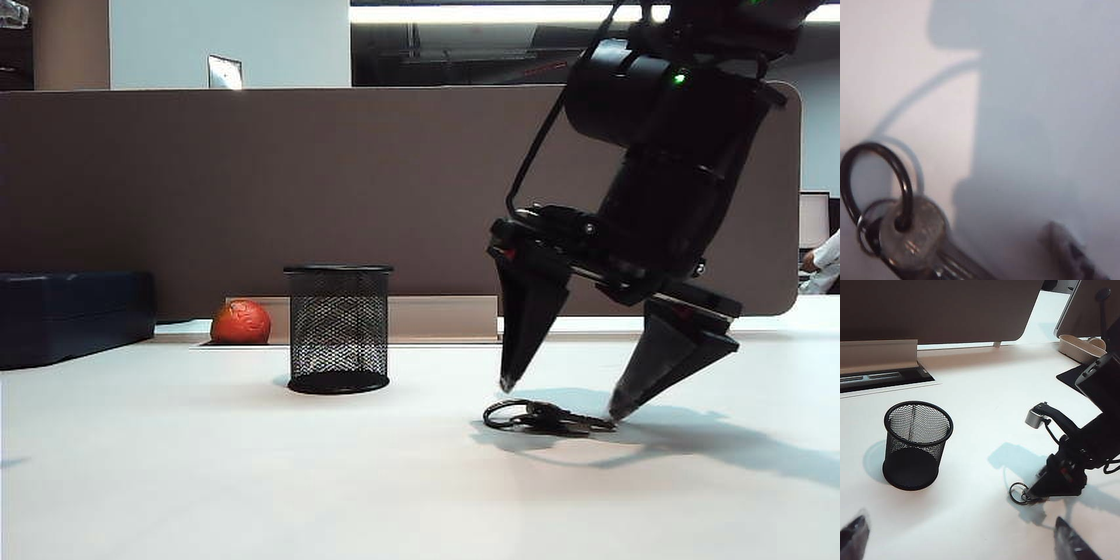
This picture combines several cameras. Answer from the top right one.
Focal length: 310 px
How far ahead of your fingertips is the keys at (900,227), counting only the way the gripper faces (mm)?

10 millimeters

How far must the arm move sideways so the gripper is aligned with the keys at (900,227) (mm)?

left by 13 millimeters

